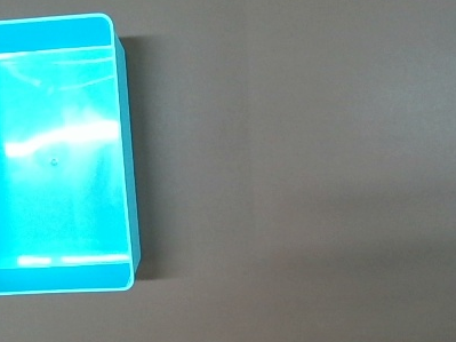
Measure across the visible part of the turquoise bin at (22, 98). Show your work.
True span ≈ 32.5 cm
Edge pixels: (13, 21), (34, 292)
Span in pixels = √((34 - 13)² + (292 - 21)²) = 272 px
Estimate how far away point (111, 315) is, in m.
0.652
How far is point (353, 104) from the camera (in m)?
0.596
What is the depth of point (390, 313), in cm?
64.2
